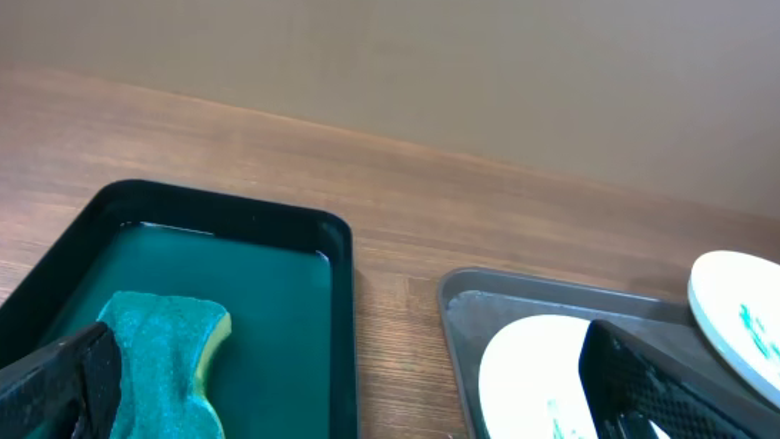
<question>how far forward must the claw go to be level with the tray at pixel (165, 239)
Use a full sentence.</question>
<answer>The remaining forward travel before the fingers are even with the tray at pixel (165, 239) is 22.5cm.</answer>
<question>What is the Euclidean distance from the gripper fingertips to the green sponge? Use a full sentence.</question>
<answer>Distance from the claw tips to the green sponge is estimated at 18.7cm.</answer>
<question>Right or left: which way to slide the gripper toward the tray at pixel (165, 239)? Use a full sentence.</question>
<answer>To reach the tray at pixel (165, 239), the hand has to go left.</answer>
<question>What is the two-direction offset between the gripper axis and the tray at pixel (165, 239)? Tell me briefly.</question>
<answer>Move 14.0cm to the left and 12.1cm down.</answer>
